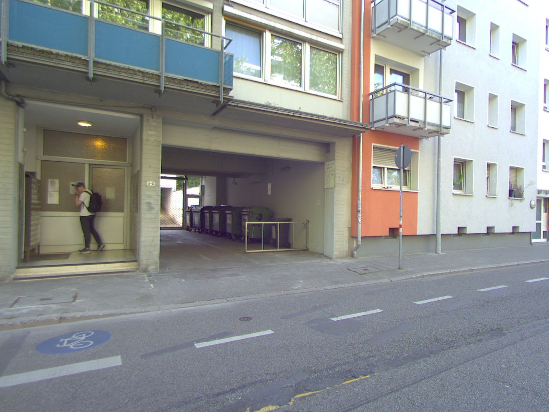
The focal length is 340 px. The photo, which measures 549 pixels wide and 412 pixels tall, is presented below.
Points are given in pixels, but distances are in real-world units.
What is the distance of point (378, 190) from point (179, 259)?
6.24m

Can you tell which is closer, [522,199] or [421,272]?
[421,272]

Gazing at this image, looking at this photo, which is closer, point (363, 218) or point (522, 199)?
point (363, 218)

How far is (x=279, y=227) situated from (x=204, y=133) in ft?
15.7

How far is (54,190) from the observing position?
9.07 metres

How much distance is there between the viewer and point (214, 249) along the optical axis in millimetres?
10698

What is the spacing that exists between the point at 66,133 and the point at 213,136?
152 inches

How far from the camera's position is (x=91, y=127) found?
30.0 feet

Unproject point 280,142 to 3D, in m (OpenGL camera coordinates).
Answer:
(0.19, 1.75, -9.79)

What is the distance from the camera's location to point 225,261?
867cm

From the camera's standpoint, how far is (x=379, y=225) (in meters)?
10.6

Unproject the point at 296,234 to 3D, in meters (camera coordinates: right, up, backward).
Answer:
(0.80, -0.99, -12.14)

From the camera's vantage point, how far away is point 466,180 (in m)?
12.9

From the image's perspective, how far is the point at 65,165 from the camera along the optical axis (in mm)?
9179

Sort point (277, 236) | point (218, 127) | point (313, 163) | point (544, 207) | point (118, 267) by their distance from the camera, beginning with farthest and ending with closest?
1. point (544, 207)
2. point (277, 236)
3. point (313, 163)
4. point (218, 127)
5. point (118, 267)

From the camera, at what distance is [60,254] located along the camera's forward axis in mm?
8368

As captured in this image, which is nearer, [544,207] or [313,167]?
[313,167]

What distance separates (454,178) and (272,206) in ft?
24.4

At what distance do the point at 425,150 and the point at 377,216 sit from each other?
3.16m

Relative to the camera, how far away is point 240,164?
46.4 feet

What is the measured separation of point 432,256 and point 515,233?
7.22m

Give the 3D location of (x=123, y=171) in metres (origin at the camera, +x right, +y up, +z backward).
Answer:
(-4.20, 0.93, -9.74)

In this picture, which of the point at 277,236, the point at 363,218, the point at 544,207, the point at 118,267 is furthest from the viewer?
the point at 544,207
